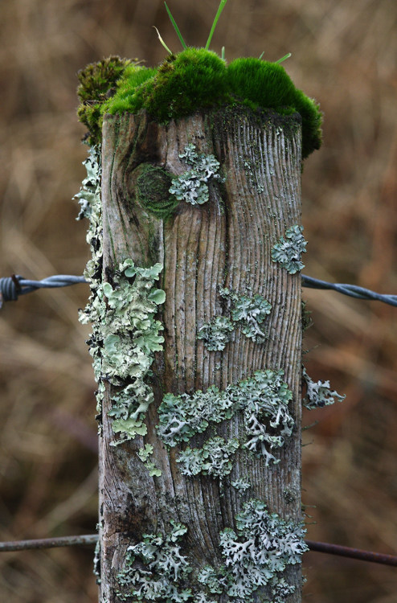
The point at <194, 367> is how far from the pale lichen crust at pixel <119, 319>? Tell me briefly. Straight line: 4.0 cm.
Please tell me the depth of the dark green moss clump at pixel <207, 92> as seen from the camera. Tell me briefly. Close to 32.0 cm.
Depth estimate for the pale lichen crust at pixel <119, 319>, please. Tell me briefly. About 32.5 cm from the camera.
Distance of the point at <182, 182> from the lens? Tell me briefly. It's roughly 31.9 cm from the lens.
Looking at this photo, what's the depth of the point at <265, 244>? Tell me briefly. Roughly 32.8 cm.
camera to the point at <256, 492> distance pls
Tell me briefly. About 32.7 cm.
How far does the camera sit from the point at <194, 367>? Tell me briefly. Approximately 32.5 cm.
